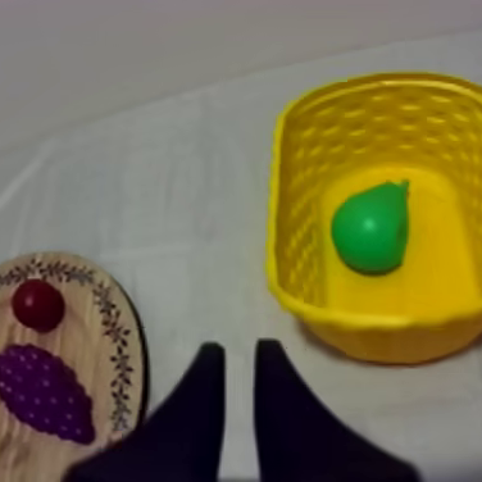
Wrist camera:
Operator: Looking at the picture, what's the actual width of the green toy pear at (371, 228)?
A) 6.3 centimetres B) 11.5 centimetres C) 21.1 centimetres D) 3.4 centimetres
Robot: A) 6.3 centimetres
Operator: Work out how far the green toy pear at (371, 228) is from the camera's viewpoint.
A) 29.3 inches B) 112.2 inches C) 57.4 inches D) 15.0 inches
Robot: D) 15.0 inches
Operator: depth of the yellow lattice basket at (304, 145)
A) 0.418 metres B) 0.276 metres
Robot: A) 0.418 metres
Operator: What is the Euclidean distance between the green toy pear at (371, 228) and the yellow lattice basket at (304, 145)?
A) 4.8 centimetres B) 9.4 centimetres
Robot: B) 9.4 centimetres
